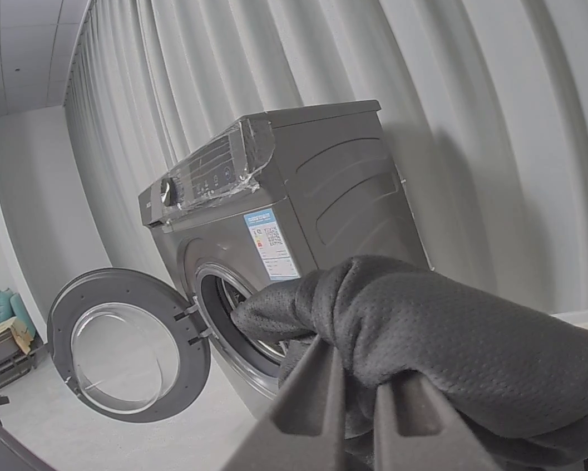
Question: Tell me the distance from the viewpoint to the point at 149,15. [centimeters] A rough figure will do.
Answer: 132 cm or so.

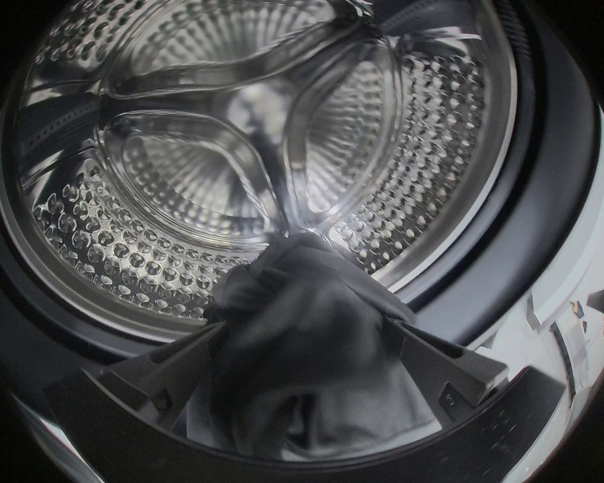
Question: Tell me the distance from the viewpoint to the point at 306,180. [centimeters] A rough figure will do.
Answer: 28 cm or so.

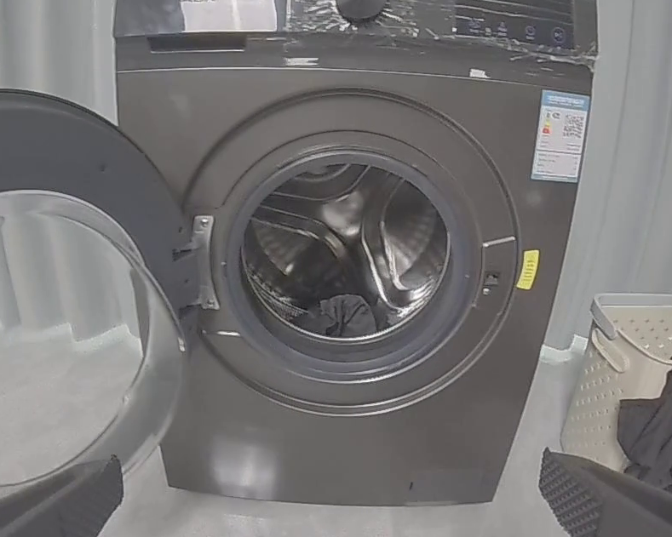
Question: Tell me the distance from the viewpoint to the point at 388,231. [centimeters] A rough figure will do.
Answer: 85 cm or so.

